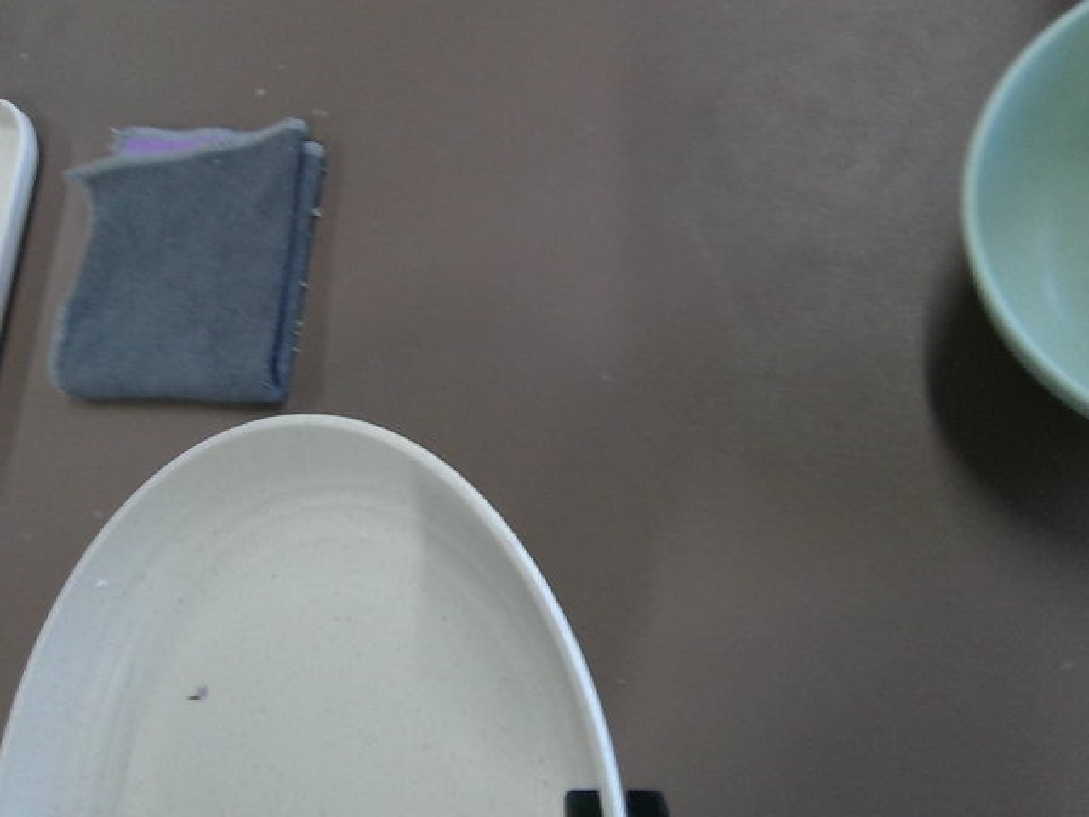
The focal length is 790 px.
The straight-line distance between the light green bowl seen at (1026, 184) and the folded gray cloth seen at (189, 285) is 31.7 cm.
